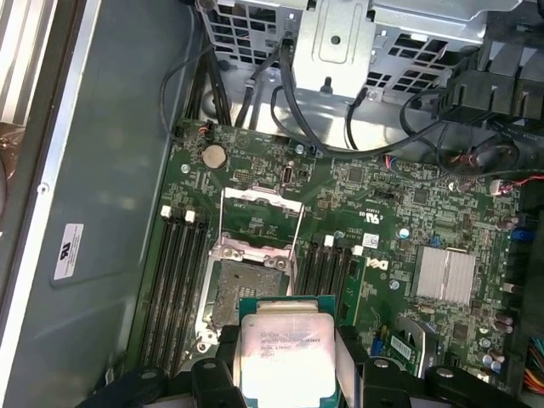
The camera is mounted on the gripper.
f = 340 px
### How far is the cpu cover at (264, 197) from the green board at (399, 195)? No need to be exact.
0.12 m.

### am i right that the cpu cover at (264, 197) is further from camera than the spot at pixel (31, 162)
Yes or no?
Yes.

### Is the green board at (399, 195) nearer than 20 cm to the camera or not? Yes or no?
No.

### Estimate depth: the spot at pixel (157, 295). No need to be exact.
0.29 m.

